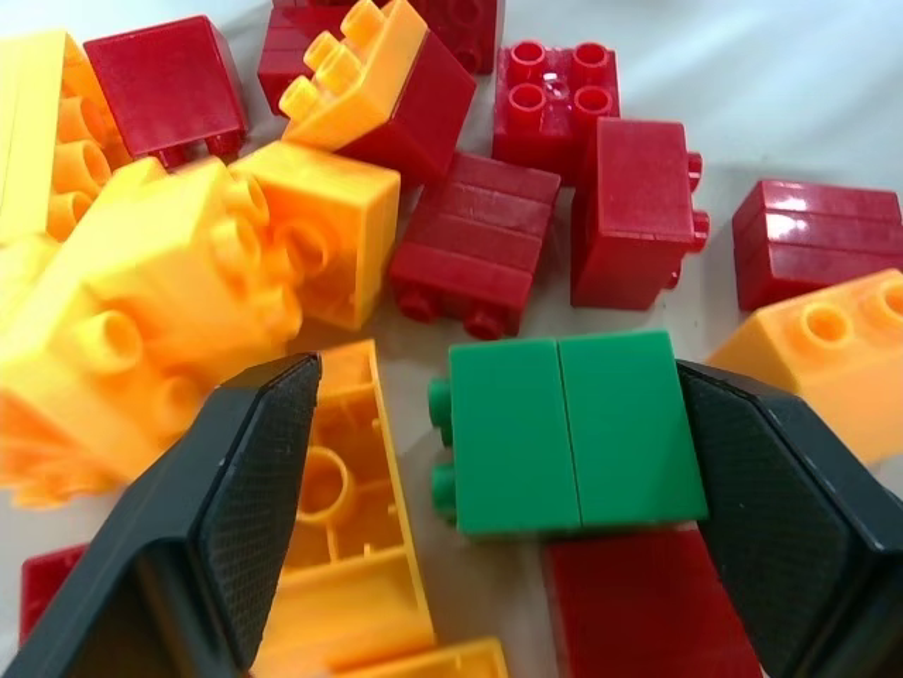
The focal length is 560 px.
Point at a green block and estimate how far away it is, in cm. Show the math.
Pixel: (631, 441)
Endpoints: (619, 333), (646, 523)
Size in the image = sqrt((646 - 619)^2 + (523 - 333)^2) = 192 px
Real size ≈ 3.2 cm
Depth = focal length * real size / size in the image = 560 * 3.2 / 192 = 9.3 cm
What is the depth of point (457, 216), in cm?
12.6
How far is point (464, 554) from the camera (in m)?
0.107
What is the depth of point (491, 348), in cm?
9.8
